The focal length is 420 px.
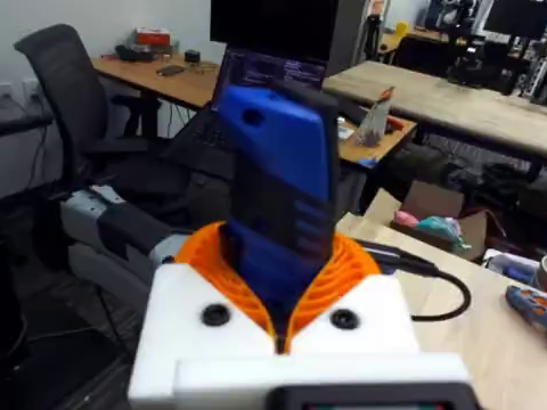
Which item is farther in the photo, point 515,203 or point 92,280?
point 515,203

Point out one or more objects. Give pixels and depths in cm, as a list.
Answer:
- dark monitor (288, 27): 188.1 cm
- black office chair (72, 79): 156.2 cm
- desk (184, 82): 190.0 cm

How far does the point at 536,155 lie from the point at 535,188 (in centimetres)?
63.4

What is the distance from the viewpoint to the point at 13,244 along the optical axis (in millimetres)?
1926

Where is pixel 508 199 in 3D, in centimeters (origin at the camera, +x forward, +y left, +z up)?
(248.2, -139.5, 3.1)

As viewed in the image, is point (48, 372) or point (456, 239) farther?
point (48, 372)

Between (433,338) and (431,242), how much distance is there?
0.380 m

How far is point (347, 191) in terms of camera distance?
70.73 inches

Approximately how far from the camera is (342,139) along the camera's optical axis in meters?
1.570

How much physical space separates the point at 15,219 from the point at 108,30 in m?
1.068

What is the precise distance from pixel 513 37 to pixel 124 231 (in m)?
4.977

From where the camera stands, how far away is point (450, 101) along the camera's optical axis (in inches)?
89.01

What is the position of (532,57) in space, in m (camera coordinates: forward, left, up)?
(4.616, -2.876, 1.642)

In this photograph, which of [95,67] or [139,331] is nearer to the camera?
[139,331]

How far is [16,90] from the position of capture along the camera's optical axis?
73.90 inches

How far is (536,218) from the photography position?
2.411 m

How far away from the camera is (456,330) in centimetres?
67.0

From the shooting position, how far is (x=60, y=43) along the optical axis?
1560 mm
